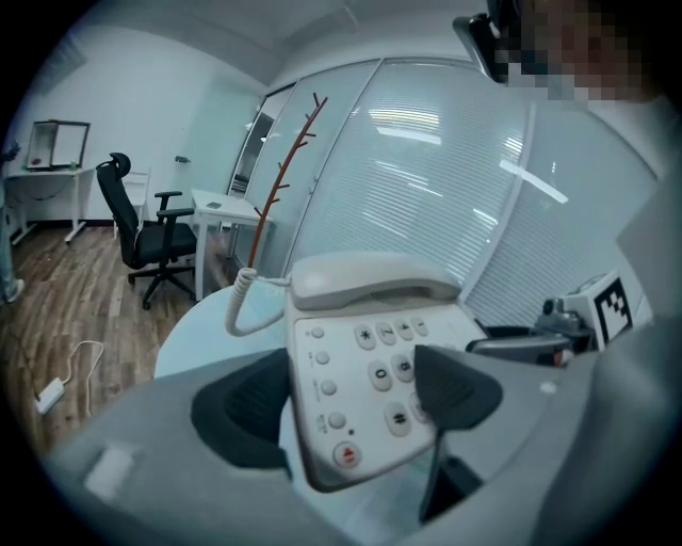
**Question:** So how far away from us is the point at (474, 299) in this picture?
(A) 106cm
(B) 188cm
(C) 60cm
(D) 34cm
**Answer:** C

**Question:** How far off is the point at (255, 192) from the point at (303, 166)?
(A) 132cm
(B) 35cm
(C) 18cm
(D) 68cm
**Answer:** D

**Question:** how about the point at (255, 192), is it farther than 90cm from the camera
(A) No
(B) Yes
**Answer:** B

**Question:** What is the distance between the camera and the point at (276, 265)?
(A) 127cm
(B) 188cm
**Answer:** A

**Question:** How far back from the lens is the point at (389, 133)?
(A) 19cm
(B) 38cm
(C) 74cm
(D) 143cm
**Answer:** C

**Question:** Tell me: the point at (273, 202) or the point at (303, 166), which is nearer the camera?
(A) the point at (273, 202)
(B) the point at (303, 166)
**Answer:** A

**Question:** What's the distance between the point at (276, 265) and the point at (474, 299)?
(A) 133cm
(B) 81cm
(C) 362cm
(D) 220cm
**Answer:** A

